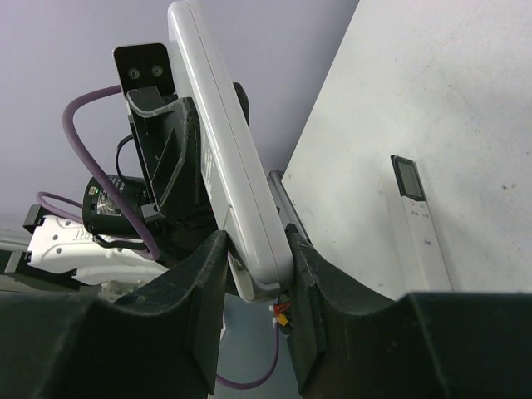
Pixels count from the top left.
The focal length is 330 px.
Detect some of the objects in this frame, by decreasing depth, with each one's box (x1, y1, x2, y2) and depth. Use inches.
white rectangular device: [381, 155, 451, 292]; 10.7 in
white rectangular device: [168, 1, 293, 301]; 4.3 in

